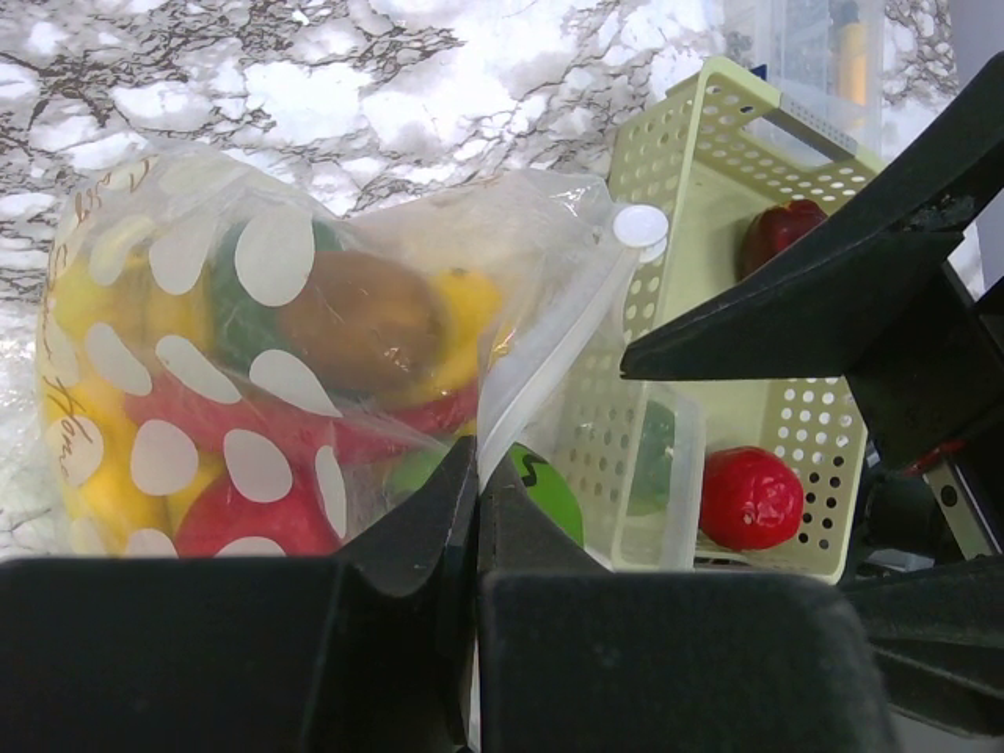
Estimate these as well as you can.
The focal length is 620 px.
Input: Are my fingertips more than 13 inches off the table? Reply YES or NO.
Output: NO
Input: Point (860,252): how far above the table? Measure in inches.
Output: 9.3 inches
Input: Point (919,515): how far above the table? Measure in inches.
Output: 2.2 inches
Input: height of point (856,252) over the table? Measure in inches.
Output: 9.3 inches
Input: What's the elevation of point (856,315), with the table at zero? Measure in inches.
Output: 8.9 inches
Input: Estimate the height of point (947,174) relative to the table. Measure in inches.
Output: 10.0 inches
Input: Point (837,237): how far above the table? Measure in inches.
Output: 9.1 inches
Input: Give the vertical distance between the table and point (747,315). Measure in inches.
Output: 8.4 inches
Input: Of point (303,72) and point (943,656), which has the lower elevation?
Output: point (303,72)
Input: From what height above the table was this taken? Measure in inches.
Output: 13.1 inches
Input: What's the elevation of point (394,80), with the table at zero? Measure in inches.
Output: 0.0 inches
